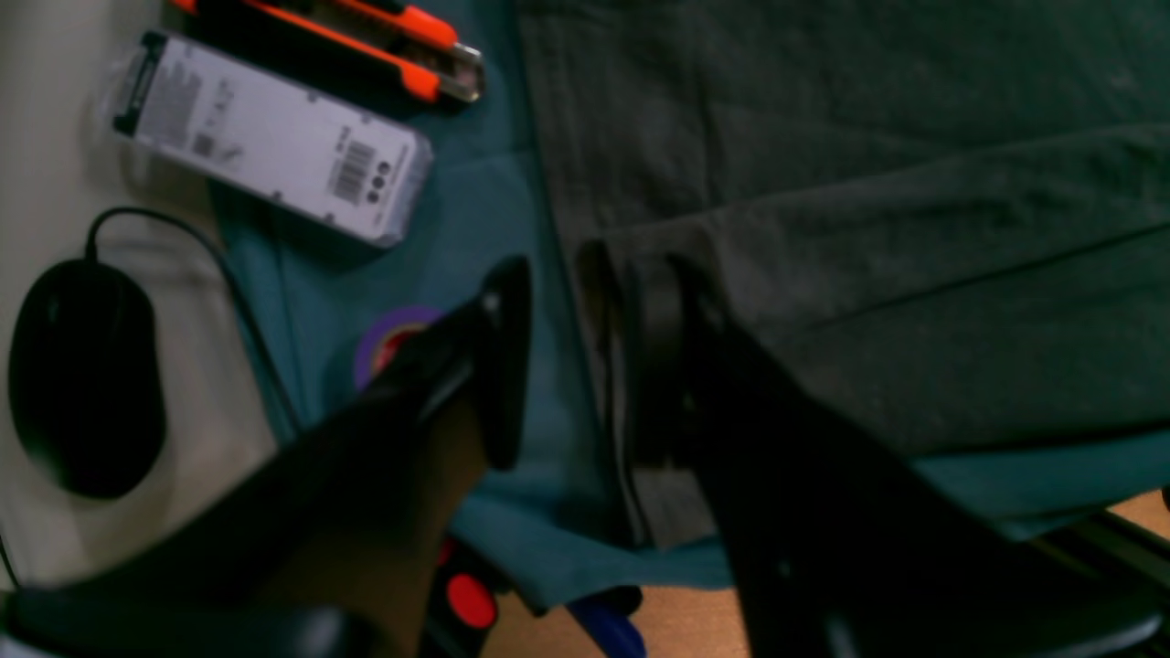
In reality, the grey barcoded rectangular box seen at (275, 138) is 4.8 centimeters wide.
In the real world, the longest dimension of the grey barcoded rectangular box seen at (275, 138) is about 13.7 centimeters.
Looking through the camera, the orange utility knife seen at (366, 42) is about 19.9 centimeters away.
